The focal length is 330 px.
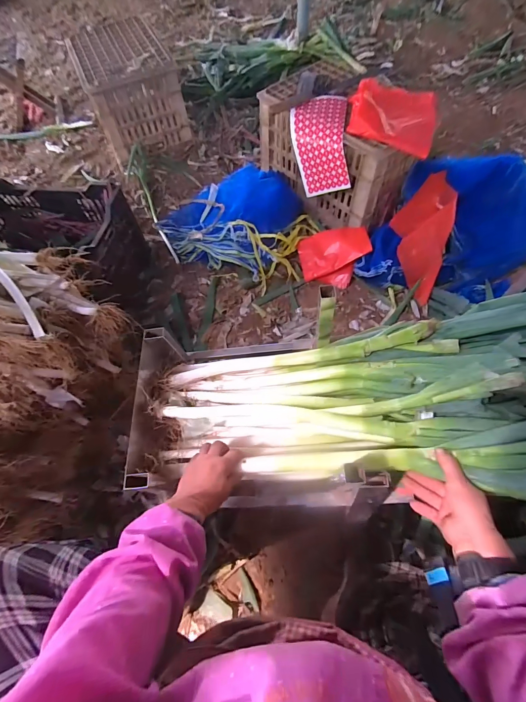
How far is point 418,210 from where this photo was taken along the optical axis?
38.19 inches

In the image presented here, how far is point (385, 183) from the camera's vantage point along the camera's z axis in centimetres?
101.9

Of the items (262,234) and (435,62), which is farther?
(435,62)

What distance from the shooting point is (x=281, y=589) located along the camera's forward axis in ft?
2.409

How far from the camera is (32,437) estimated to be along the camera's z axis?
0.662 m

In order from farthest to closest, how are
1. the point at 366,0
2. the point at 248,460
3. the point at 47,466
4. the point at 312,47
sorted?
the point at 366,0 → the point at 312,47 → the point at 47,466 → the point at 248,460

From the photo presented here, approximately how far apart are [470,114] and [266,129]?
1.053 meters

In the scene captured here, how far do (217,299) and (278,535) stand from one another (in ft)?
2.262

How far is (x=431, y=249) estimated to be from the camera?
0.951 m

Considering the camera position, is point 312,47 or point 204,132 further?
point 312,47

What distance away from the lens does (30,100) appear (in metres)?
1.521

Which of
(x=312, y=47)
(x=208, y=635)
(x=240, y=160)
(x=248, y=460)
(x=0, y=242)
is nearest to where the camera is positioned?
(x=208, y=635)

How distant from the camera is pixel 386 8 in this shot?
1923 mm

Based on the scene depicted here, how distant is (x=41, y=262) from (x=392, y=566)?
3.187ft

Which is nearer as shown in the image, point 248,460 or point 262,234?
point 248,460

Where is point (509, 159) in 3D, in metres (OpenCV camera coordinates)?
(0.726, -0.564, 0.983)

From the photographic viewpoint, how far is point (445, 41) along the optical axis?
1739mm

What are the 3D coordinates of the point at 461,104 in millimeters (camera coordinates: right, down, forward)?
(923, -1149, 1551)

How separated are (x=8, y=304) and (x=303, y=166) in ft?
2.857

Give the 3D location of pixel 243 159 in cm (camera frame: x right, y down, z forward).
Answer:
(-7.9, -77.3, 134.4)

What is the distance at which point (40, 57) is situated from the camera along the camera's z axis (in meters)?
1.814

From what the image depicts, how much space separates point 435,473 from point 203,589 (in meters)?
0.559

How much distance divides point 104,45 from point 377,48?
1.362m
